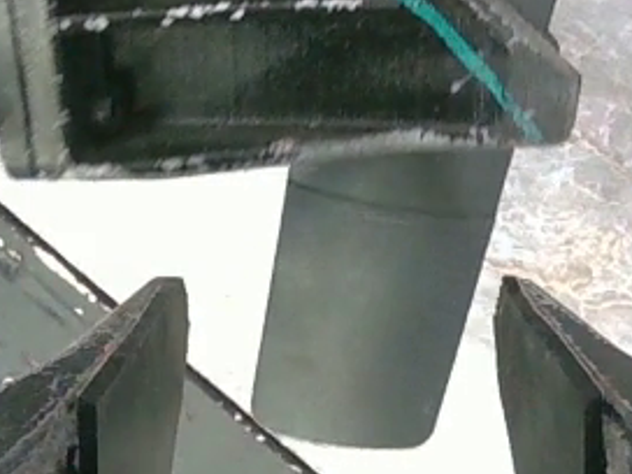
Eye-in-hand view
Estimate how far from the lens pixel x=26, y=131 is.
128 millimeters
please estimate depth for pixel x=410, y=403
181 millimeters
Need the closer of pixel x=80, y=454 and pixel x=393, y=38 to the camera.
pixel x=80, y=454
What's the additional depth of pixel x=547, y=19 compared with pixel x=523, y=345?
20 millimeters
Can you estimate how far pixel x=547, y=19 is from pixel x=393, y=38?
28 millimeters
